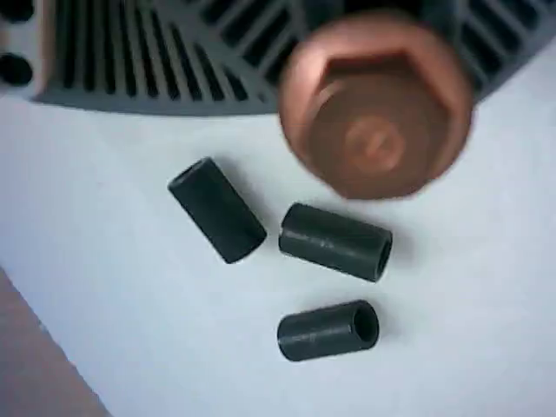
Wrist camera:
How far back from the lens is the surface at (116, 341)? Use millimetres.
190 mm

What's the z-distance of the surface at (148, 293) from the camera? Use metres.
0.196 m

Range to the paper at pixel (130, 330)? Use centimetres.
19.2 cm

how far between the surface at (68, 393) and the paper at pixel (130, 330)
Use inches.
1.4 in

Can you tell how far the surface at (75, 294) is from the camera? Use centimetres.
18.6 cm

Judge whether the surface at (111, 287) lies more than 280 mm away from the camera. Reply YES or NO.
NO

